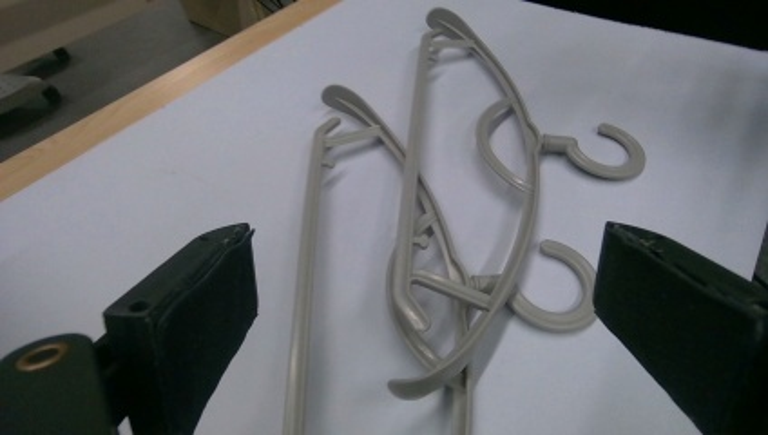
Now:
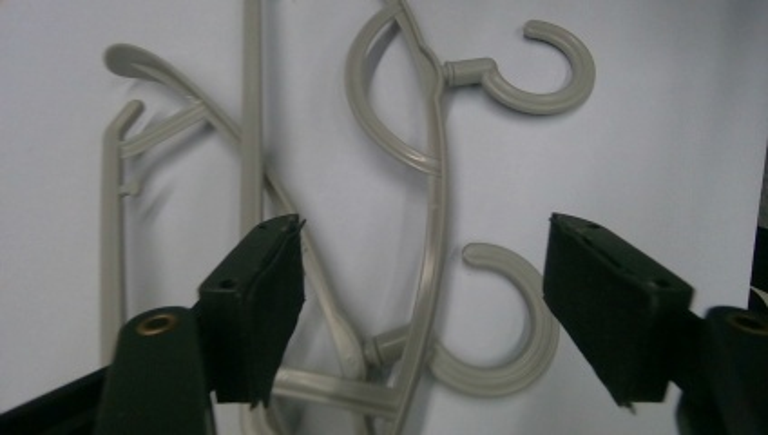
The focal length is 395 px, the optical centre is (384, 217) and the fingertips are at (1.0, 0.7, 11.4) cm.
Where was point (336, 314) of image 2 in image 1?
[452, 257]
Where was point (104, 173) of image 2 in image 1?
[313, 151]
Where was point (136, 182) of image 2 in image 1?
[331, 160]
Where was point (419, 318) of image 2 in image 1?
[508, 272]
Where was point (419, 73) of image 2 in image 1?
[524, 137]
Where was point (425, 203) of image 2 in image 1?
[520, 210]
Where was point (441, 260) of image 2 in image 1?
[526, 246]
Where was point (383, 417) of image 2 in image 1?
[480, 310]
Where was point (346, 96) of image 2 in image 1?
[476, 140]
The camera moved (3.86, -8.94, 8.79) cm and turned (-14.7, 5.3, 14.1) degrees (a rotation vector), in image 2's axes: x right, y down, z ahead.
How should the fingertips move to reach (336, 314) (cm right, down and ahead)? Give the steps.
In image 1: (452, 257)
Lens distortion: small
Without the rotation = (452, 257) rotated by (14.7, -5.3, -14.1) degrees = (411, 143)
Parallax in y = 143 - 314 = -171 px
Pixels from centre = 143 - 217 = -74 px
Depth = (focal length · move down - pixels from centre · move ahead) / parallax = (395 · (-8.94) - (-74) · 8.79) / (-171) = (-3531.3 - (-650.46)) / (-171) = -2880.84 / (-171) = 16.8 cm
Right of the camera = (x - centre x) · depth / focal length = (336 - 384) · 16.8 / 395 = -2.0 cm
Down from the camera = (y - centre y) · depth / focal length = (314 - 217) · 16.8 / 395 = 4.1 cm
Offset = (right, down, depth) - fingertips = (-2.0, 4.1, 16.8) - (1.0, 0.7, 11.4) = (-3.0, 3.4, 5.4) cm
Between the fingers? no
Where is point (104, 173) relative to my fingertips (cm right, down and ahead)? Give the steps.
In image 1: (313, 151)
Lens distortion: small
Without the rotation = (313, 151) rotated by (14.7, -5.3, -14.1) degrees = (239, 64)
Parallax in x = 239 - 104 = 135 px
Pixels from centre = 239 - 384 = -145 px
Depth = (focal length · move right - pixels from centre · move ahead) / parallax = (395 · 3.86 - (-145) · 8.79) / 135 = (1524.7 - (-1274.55)) / 135 = 2799.25 / 135 = 20.7 cm
Right of the camera ≈ -14.9 cm
Down from the camera ≈ -2.4 cm
Offset = (right, down, depth) - fingertips = (-14.9, -2.4, 20.7) - (1.0, 0.7, 11.4) = (-15.9, -3.1, 9.3) cm
Between the fingers? no
